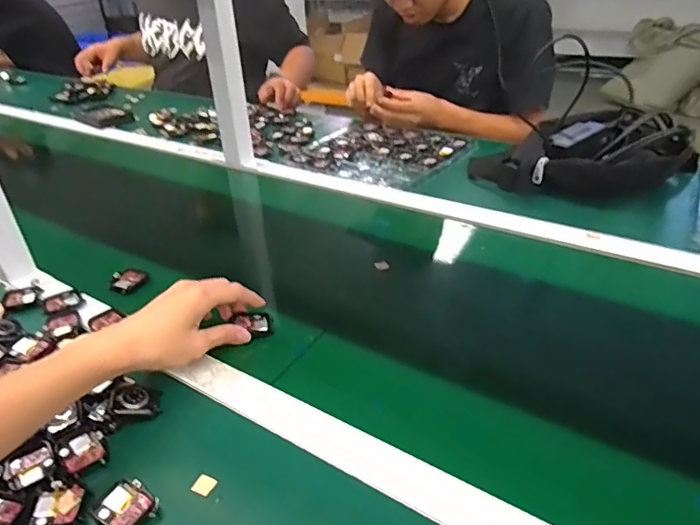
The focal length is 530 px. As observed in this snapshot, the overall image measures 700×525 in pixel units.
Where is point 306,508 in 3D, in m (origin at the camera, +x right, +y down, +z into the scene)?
(-0.033, 0.186, 0.389)

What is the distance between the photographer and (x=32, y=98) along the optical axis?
177.1 cm

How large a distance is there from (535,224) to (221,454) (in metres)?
0.540

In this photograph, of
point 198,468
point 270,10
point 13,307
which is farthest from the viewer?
point 270,10

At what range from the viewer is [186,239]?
1.644 m

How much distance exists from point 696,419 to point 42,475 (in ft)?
2.037

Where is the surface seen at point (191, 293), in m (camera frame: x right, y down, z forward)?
(-0.157, 0.031, 0.510)

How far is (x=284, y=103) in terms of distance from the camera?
49.05 inches

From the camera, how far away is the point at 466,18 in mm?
1197

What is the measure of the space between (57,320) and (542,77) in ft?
3.354

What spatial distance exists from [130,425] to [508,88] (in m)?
1.019

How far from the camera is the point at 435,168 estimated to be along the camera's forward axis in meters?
0.936

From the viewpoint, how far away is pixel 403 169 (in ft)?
3.070

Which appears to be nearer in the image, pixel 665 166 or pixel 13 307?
pixel 13 307

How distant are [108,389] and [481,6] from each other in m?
1.089

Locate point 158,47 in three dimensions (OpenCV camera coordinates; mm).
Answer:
(-547, -612, 1495)

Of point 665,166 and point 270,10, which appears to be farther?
point 270,10

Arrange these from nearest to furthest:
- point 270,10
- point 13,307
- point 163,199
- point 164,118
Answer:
point 13,307
point 164,118
point 270,10
point 163,199

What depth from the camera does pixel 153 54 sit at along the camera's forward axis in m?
1.523

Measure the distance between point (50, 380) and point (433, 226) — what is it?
1.049m

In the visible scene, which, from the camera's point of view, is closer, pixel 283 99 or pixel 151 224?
pixel 283 99

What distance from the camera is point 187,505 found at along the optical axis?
397 millimetres

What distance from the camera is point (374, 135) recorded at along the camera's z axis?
108.1 cm
